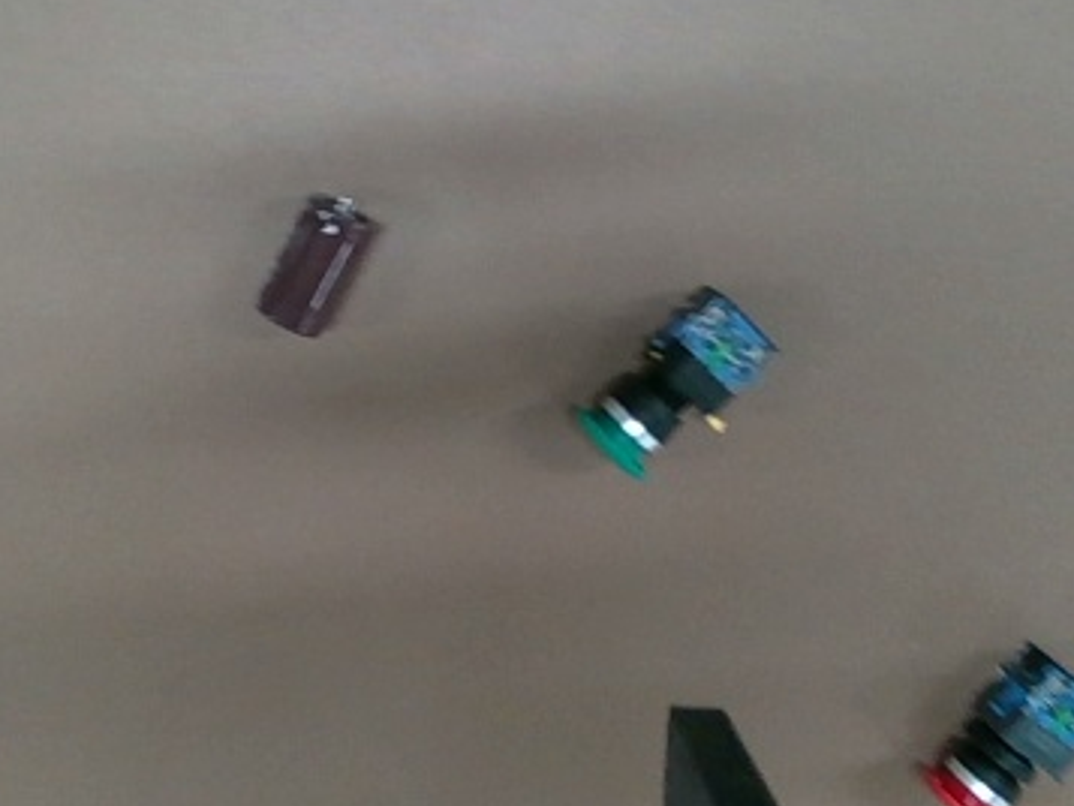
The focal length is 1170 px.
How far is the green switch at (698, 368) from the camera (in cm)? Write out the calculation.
Actual span ≈ 7.9 cm
Opposite edges: (615, 460), (748, 313)
Span in pixels = √((748 − 615)² + (460 − 313)²) = 198 px
Depth = focal length × actual span / span in pixels = 1170 × 7.9 / 198 = 46.7 cm
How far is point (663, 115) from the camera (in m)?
0.465
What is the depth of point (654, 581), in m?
0.506
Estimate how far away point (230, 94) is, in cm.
46.8
